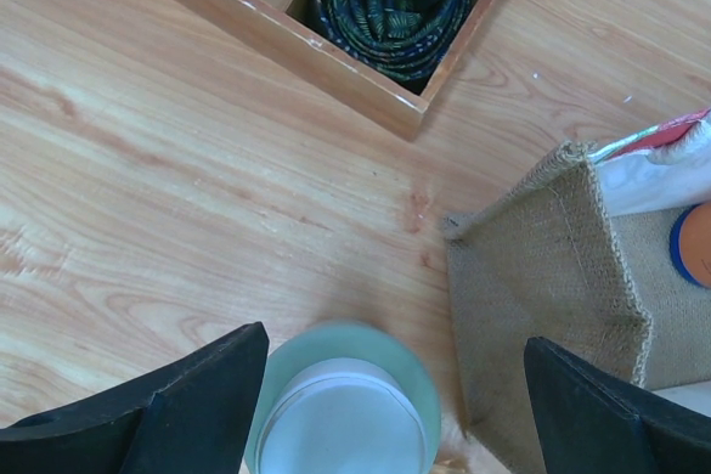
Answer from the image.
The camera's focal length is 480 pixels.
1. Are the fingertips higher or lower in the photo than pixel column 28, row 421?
Higher
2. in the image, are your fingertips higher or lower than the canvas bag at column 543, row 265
Lower
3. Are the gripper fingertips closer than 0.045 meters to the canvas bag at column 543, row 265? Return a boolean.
False
